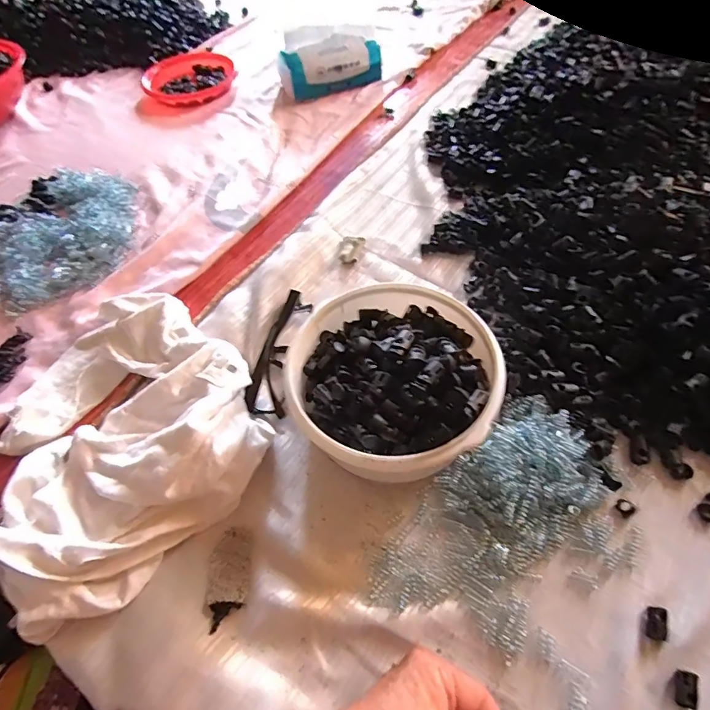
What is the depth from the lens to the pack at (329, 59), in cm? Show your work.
Opposite edges: (277, 63), (381, 63)
True span across the view ≈ 17.0 cm
Apparent span = 381 − 277 = 104 px
Focal length ≈ 450 px
Distance from the camera = focal length × true span ÷ apparent span = 450 × 17.0 ÷ 104 = 73.6 cm
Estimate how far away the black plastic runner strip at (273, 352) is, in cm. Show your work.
Opposite edges: (294, 289), (262, 415)
True span across the view ≈ 12.4 cm
Apparent span = √((294 − 262)² + (415 − 289)²) = 130 px
Distance from the camera = focal length × true span ÷ apparent span = 450 × 12.4 ÷ 130 = 42.9 cm
